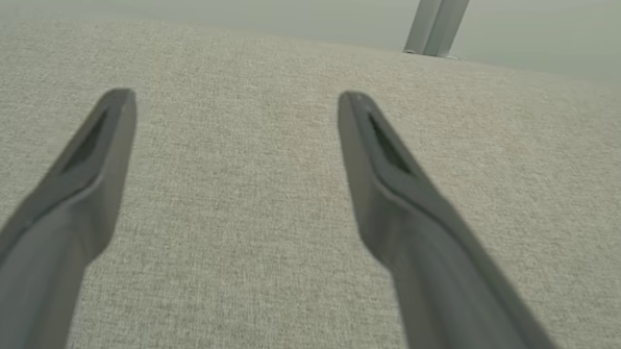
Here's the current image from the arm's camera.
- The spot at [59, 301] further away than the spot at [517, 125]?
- No.
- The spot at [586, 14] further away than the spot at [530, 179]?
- Yes.
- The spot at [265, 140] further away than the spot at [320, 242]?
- Yes.
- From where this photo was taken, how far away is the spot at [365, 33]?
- 77.8 cm.
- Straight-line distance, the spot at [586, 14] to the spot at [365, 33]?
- 32.1 cm.
